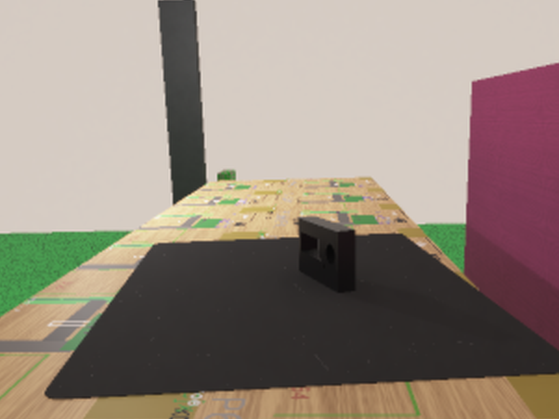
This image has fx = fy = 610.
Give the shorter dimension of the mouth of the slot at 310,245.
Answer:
0.026 meters.
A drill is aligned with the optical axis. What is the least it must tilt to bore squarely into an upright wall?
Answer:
9°.
